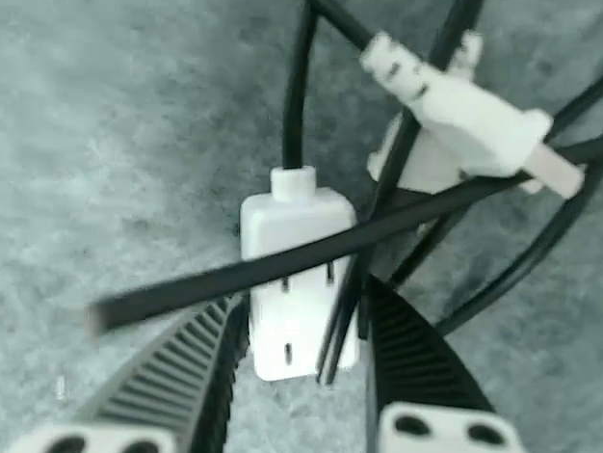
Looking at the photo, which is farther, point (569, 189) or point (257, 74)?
point (257, 74)

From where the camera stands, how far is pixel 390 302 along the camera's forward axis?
110 millimetres

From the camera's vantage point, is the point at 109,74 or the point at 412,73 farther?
the point at 109,74

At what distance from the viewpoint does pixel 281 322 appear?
0.371 feet

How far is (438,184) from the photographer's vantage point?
0.11 meters

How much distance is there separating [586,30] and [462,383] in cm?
9.5

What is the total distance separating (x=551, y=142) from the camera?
0.397ft

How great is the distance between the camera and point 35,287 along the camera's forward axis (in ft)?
0.44

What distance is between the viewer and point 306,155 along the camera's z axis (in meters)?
0.12

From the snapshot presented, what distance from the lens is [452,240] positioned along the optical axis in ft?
0.43

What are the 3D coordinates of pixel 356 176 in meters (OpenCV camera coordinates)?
(0.016, -0.014, 0.124)

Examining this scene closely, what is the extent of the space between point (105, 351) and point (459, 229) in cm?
11.9

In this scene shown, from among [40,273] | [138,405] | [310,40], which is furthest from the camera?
[40,273]

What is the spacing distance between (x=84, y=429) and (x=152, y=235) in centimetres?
6.7

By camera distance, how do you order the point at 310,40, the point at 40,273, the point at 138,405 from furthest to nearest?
the point at 40,273 > the point at 310,40 > the point at 138,405

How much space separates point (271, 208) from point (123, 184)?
49mm

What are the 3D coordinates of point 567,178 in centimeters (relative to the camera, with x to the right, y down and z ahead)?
(5.6, -1.0, 9.3)

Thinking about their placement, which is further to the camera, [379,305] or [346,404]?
[346,404]

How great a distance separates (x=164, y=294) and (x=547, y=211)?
10.9 cm

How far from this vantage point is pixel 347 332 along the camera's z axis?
115 millimetres

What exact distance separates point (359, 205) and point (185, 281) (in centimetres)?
6.4

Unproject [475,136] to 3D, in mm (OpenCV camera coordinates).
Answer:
(36, -19, 92)

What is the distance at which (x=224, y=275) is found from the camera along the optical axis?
3.15 inches
